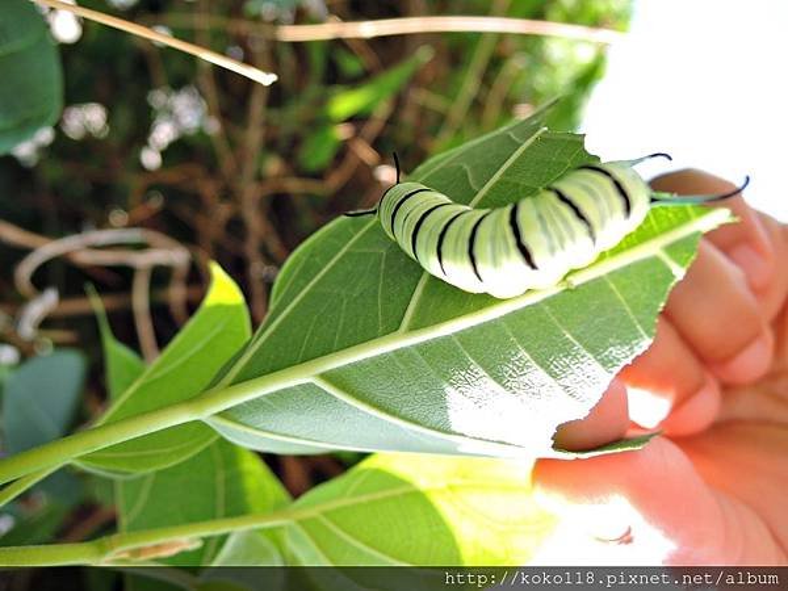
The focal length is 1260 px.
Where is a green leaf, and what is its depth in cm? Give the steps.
Position in the image: (444, 334)
Endpoints: (208, 420), (724, 219)
Span in pixels = √((724 - 208)² + (420 - 219)²) = 554 px
Real span ≈ 8.8 cm
Depth = focal length × real span / span in pixels = 1260 × 8.8 / 554 = 20.0 cm
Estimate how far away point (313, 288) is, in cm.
21.9
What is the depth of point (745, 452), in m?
0.276
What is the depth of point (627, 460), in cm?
21.8
